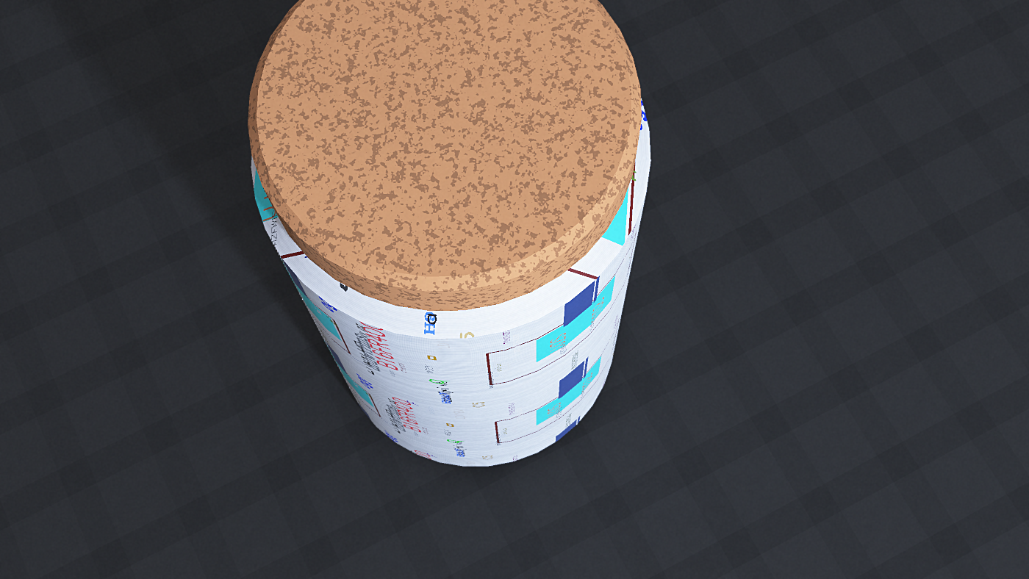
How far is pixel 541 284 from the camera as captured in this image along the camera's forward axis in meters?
0.234

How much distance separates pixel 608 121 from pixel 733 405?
15.3 centimetres

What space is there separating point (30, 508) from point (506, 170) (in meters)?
0.203

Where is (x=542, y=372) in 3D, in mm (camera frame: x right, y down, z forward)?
(6, 18, 278)

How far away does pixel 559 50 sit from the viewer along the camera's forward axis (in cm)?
23.7

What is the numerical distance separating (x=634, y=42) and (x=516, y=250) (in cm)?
19.6

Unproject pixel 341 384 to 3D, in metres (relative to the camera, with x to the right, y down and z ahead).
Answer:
(-0.050, 0.027, 0.367)

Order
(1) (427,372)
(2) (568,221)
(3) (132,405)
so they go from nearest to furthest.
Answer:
1. (2) (568,221)
2. (1) (427,372)
3. (3) (132,405)

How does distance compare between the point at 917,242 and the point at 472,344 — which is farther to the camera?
the point at 917,242

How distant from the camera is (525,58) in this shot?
0.237 metres

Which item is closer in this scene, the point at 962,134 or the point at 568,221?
the point at 568,221

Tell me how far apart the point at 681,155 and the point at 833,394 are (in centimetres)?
8.6

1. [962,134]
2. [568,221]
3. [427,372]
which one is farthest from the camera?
[962,134]

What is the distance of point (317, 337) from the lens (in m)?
0.372

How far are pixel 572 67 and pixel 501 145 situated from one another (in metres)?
0.021

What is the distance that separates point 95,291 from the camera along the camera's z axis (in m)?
0.377

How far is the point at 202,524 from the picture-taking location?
354 millimetres

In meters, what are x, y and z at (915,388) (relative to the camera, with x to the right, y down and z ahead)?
(0.115, 0.028, 0.364)

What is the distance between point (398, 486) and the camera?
356 mm

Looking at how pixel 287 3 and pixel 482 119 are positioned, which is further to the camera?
pixel 287 3

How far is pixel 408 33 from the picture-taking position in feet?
0.783

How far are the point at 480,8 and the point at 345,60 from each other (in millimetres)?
27

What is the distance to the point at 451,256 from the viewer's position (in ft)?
0.734
